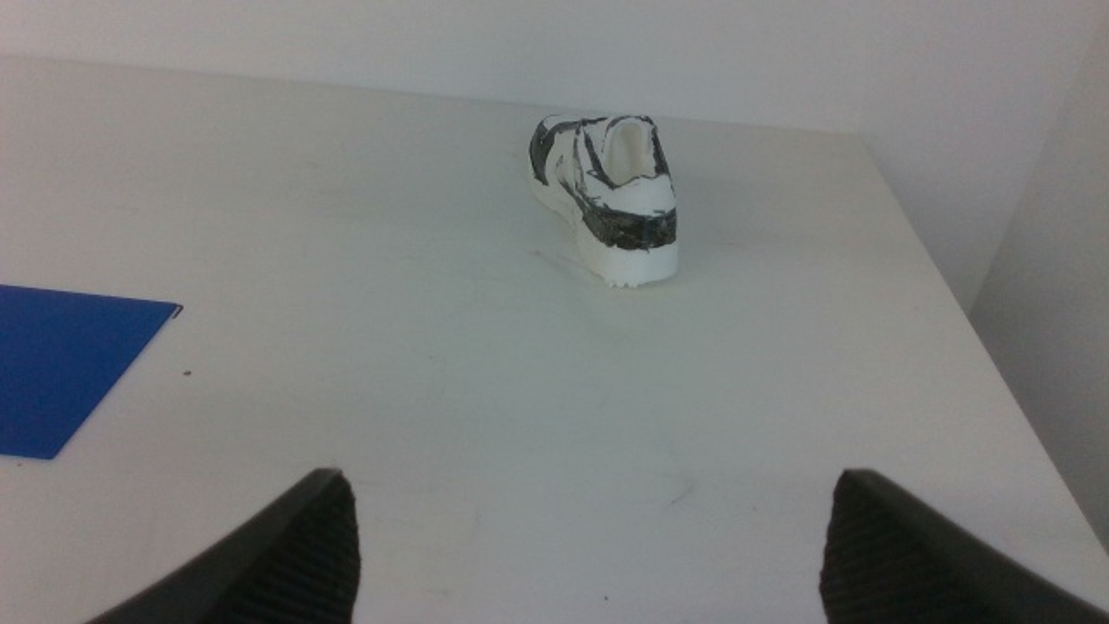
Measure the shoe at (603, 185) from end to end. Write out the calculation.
Actual size: about 8.4 cm
Edge pixels: (603, 118), (603, 278)
Size in pixels = 278 - 118 = 160 px
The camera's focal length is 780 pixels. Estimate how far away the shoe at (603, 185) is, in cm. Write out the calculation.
Distance from the camera = focal length * actual size / size in pixels = 780 * 8.4 / 160 = 41.0 cm
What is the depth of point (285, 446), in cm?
31.3
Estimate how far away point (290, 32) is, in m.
0.59
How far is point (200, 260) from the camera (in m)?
0.41
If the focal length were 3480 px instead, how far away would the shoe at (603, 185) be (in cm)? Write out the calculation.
Distance from the camera = focal length * actual size / size in pixels = 3480 * 8.4 / 160 = 182.7 cm
